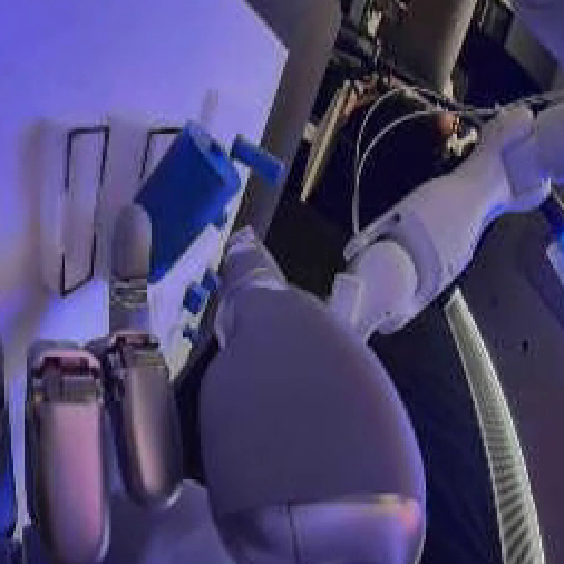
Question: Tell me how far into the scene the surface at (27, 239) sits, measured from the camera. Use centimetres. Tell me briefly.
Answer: The camera sees the surface at (27, 239) at a depth of 8.0 cm.

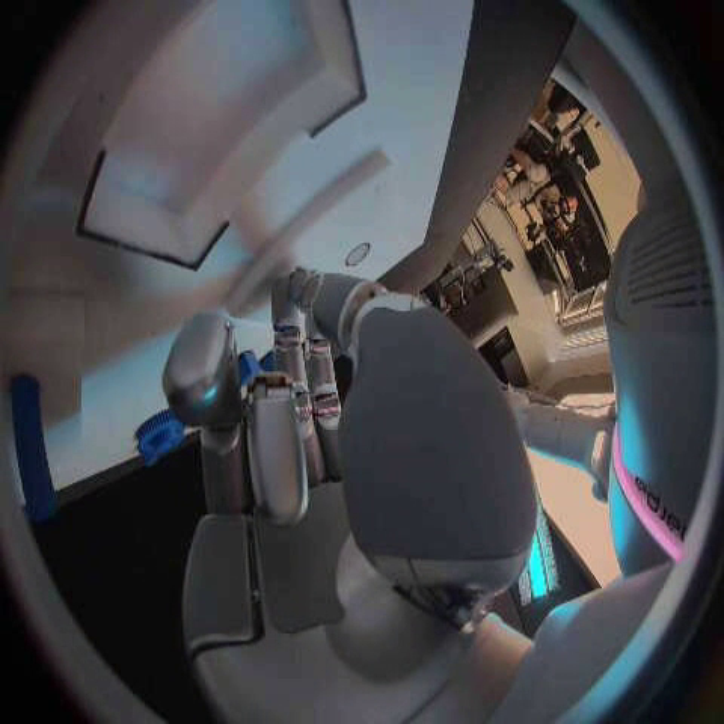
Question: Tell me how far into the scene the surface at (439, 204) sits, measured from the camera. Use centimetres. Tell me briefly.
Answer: The camera sees the surface at (439, 204) at a depth of 17.1 cm.

